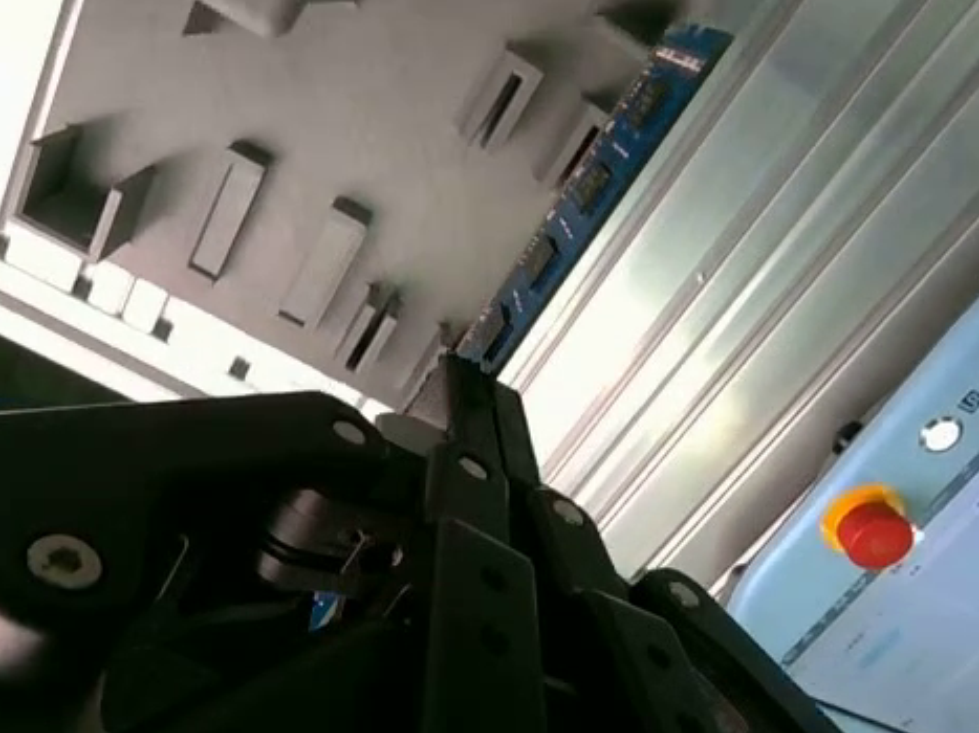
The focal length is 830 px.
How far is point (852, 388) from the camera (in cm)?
38.8
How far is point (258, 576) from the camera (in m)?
0.11
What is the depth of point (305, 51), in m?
0.32
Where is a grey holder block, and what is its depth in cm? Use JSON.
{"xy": [80, 214], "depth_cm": 34.1}
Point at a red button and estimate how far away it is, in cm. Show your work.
Position in the image: (877, 535)
Opposite edges: (850, 511), (899, 560)
Span in pixels = sqrt((899 - 850)^2 + (560 - 511)^2) = 69 px
Physical span: about 2.9 cm
Distance = focal length * physical span / span in pixels = 830 * 2.9 / 69 = 34.9 cm
